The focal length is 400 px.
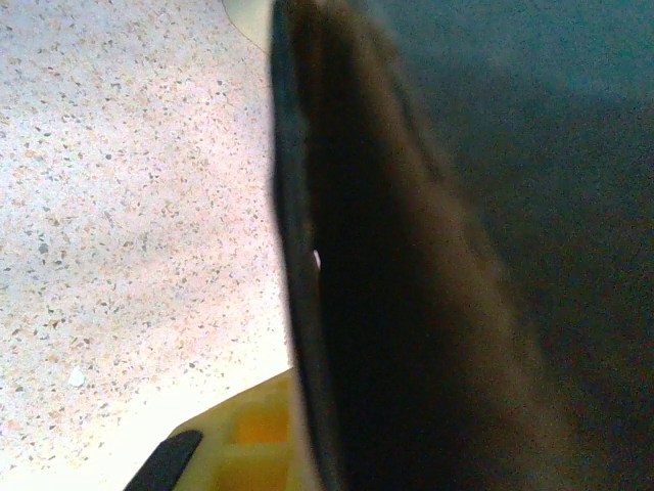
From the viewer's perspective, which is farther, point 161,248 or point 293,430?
point 161,248

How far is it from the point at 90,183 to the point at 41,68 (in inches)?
2.42

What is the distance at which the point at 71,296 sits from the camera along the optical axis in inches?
8.27

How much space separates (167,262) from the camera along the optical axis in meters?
0.26

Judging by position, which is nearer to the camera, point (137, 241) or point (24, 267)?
point (24, 267)

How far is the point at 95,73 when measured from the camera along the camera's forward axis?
225 millimetres

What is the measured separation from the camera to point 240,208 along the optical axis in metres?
0.31

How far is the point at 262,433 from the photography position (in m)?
0.07

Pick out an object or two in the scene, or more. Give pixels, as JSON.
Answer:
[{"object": "cardboard", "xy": [409, 266]}]

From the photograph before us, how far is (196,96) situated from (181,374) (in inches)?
7.60

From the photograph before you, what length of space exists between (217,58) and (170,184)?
10.9cm

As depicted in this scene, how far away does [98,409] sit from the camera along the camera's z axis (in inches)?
8.63

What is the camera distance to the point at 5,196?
0.19 meters

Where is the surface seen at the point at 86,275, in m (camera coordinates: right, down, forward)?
(-0.132, 0.017, 0.217)

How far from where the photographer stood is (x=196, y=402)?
27.2 centimetres

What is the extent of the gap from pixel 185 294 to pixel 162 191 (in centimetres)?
6.9

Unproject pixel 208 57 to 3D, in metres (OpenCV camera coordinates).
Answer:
(-0.087, -0.139, 0.293)

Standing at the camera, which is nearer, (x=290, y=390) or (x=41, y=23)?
(x=290, y=390)
